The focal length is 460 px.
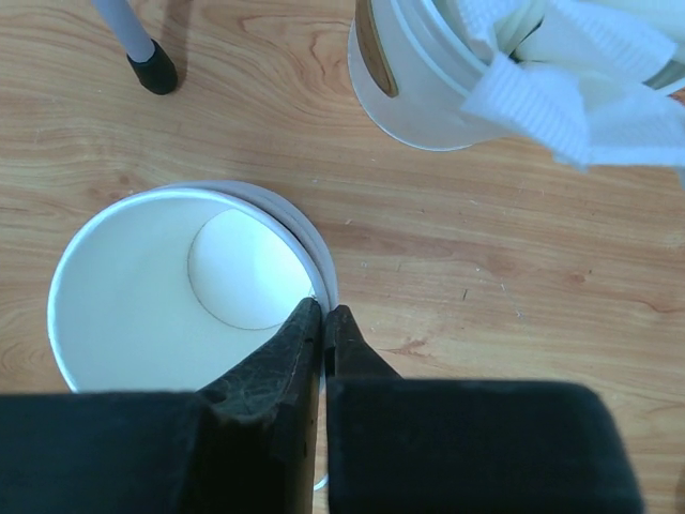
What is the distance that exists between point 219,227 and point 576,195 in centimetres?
21.1

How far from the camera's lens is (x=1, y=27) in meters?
0.244

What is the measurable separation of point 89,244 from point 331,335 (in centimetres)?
8.8

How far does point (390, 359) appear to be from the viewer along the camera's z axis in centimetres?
28.5

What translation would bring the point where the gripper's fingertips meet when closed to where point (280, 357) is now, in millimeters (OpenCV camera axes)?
(-7, 4, -54)

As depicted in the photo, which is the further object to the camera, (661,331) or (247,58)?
(661,331)

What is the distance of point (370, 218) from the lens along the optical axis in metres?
0.271

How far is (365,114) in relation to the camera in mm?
261

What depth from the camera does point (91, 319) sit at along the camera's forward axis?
15.4 cm

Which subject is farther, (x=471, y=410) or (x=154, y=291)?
(x=154, y=291)

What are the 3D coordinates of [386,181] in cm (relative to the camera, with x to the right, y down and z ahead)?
(2.6, -4.4, 26.8)

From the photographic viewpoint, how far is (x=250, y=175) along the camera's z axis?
0.263m

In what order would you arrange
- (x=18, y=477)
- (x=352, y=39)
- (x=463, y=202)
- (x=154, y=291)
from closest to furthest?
(x=18, y=477), (x=154, y=291), (x=352, y=39), (x=463, y=202)

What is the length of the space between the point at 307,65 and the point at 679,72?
0.611 ft

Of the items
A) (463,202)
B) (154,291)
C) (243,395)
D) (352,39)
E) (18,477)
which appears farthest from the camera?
(463,202)

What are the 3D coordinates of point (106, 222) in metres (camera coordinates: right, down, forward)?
(-0.073, -0.011, 0.141)

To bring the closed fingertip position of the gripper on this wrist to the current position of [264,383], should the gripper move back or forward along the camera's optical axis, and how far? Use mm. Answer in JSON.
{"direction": "back", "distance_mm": 68}

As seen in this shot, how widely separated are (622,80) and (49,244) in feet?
0.957

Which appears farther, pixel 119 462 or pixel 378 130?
pixel 378 130

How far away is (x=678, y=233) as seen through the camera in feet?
0.924

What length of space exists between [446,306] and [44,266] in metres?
0.239

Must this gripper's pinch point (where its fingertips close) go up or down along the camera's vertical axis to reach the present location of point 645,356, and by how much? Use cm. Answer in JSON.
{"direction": "down", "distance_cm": 4.7}

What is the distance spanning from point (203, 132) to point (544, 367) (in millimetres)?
252

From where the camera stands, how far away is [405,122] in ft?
0.735

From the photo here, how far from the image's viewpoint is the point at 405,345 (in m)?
0.284

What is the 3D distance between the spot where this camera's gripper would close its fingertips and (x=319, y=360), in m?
0.044

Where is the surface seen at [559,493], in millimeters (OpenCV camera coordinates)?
(14, 15, 30)
